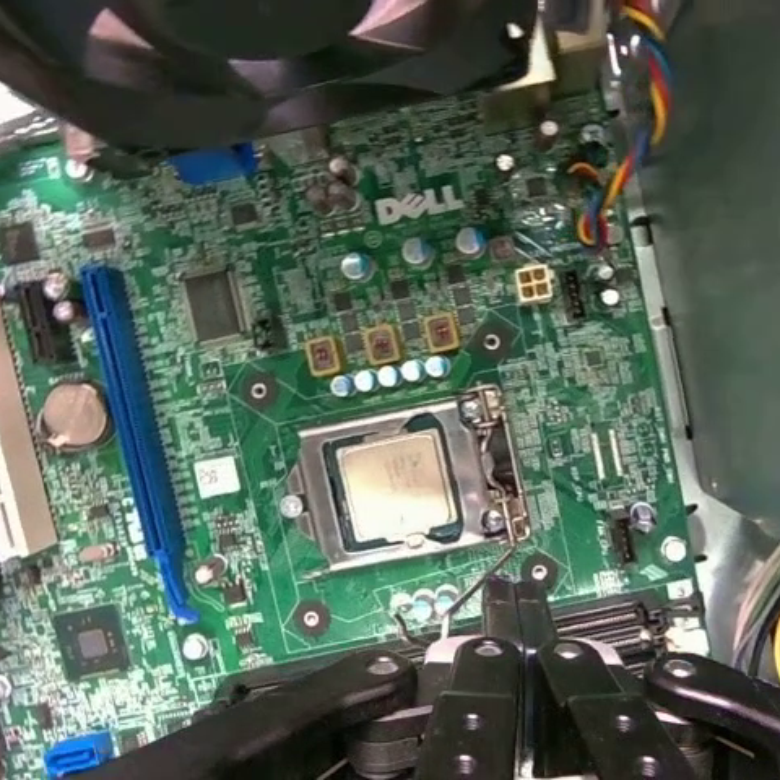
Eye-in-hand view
The true width of the chip at 90,637 is 2 cm.
The chip at 90,637 is at a depth of 21 cm.
